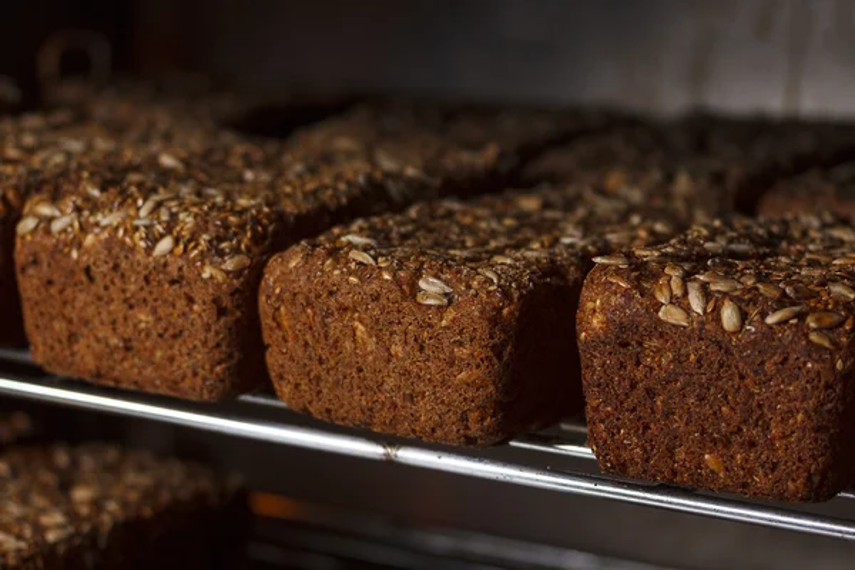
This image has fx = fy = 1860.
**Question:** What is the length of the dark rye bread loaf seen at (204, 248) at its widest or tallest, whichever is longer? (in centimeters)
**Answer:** 19.0 centimeters

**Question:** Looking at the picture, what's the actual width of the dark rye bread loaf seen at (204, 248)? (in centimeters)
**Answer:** 8.9 centimeters

